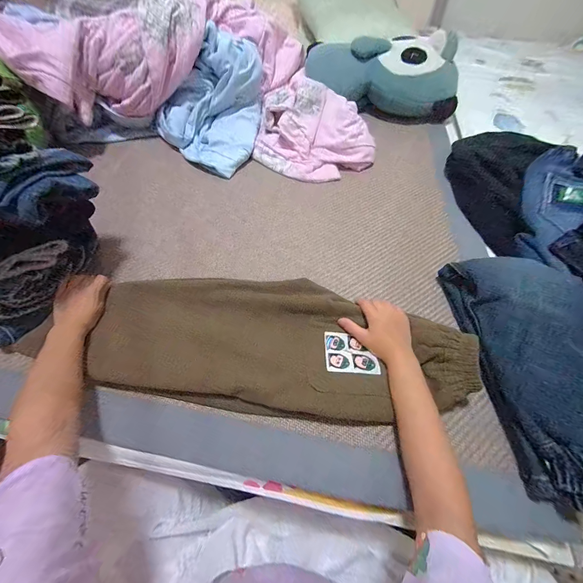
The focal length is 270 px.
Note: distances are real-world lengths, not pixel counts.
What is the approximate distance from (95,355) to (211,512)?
306mm

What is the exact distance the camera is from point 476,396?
15.06 inches

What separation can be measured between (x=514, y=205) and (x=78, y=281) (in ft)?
2.793

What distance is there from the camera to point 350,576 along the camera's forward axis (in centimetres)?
36.8

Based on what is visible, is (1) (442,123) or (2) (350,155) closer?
(2) (350,155)

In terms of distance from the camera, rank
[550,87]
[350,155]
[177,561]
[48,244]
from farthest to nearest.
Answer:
[550,87]
[350,155]
[48,244]
[177,561]

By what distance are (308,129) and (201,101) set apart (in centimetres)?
31.8

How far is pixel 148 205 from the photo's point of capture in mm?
623

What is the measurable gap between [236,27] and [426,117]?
2.119 feet

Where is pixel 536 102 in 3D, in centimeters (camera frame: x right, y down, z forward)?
(96.6, -74.6, 104.9)

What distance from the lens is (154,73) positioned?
674 millimetres

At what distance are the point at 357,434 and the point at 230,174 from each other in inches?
25.35

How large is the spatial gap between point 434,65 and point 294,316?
94.7cm

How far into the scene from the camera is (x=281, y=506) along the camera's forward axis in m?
0.453

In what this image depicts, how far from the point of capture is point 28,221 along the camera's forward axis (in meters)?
0.339

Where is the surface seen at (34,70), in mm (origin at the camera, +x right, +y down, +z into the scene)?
(-592, -508, 612)

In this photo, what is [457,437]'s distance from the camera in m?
0.353

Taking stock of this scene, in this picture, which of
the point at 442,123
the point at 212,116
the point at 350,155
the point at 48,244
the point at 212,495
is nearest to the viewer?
the point at 48,244

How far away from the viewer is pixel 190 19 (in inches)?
25.73

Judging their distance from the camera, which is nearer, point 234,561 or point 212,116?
point 234,561

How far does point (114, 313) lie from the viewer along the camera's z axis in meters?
0.443

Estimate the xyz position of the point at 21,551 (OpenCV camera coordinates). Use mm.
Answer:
(-179, 173, 177)

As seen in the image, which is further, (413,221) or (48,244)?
(413,221)
